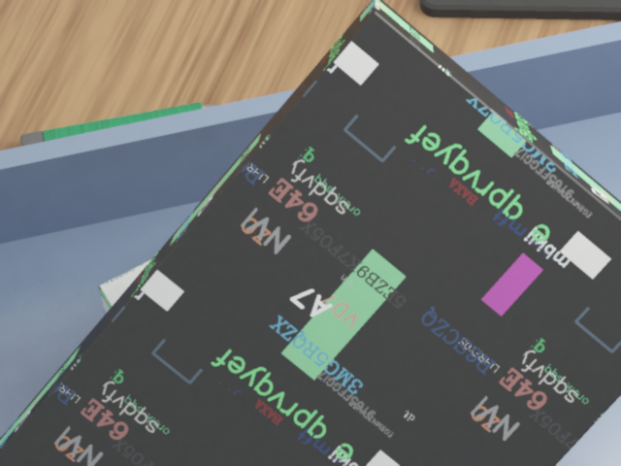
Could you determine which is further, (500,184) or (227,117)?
(227,117)

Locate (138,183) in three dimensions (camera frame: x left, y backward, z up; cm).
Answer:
(9.4, -112.8, 2.7)

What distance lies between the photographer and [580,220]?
88.9 cm

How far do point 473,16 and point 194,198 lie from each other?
20.3 centimetres

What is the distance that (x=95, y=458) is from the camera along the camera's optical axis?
0.924 meters

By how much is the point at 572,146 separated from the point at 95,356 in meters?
0.368

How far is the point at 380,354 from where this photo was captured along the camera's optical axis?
0.907 meters

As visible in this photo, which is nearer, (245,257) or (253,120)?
(245,257)

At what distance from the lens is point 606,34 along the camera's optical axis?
3.671 ft

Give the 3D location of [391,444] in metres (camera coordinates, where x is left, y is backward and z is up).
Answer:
(-0.036, -0.917, -0.093)

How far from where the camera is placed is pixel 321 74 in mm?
878

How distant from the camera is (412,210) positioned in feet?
2.921

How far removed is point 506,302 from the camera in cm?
89.9

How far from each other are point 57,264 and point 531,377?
335mm

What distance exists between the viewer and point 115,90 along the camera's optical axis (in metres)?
1.202

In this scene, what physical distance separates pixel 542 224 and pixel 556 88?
0.267 m

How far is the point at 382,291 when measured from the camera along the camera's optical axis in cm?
90.0

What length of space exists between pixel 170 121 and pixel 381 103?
0.243 meters

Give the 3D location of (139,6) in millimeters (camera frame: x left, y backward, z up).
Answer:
(102, -1233, 135)

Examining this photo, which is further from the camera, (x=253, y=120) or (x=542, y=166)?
(x=253, y=120)

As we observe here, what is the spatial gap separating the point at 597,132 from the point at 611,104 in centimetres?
1.8
